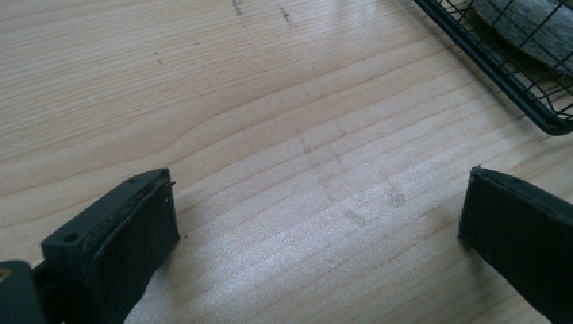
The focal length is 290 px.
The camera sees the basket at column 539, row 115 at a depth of 0.107 m.
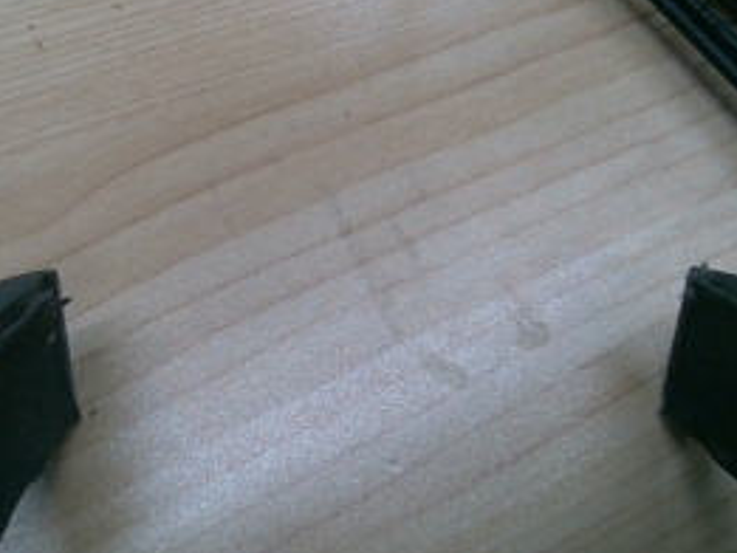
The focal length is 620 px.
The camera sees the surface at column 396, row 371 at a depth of 0.101 m.
